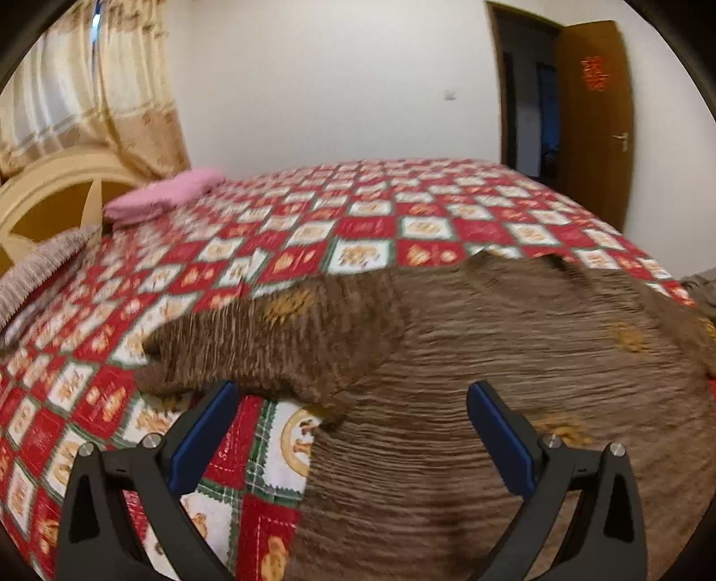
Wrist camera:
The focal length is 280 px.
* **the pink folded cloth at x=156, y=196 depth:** 82 cm
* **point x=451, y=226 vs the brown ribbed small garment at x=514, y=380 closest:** The brown ribbed small garment at x=514, y=380
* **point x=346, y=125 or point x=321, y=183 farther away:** Point x=346, y=125
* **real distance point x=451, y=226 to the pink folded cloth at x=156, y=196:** 105 cm
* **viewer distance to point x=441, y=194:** 53 cm
